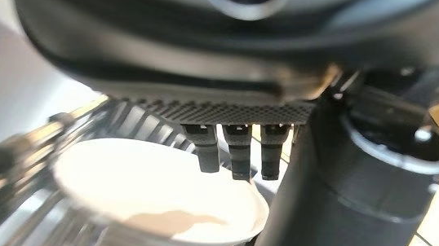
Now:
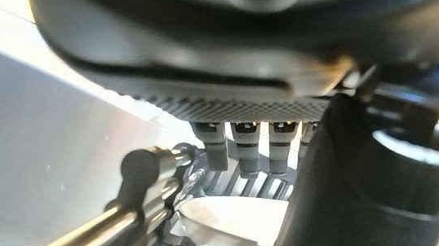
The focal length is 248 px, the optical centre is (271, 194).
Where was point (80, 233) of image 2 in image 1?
out of view
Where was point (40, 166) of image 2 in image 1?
out of view
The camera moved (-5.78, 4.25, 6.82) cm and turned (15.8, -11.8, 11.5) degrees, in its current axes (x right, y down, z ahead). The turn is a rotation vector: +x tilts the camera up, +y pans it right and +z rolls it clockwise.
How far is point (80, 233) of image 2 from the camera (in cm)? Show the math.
Match in image 1: out of view, so can't triangulate
Depth ≈ 7.2 cm
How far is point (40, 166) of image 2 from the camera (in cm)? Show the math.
Match in image 1: out of view, so can't triangulate
Depth ≈ 29.9 cm
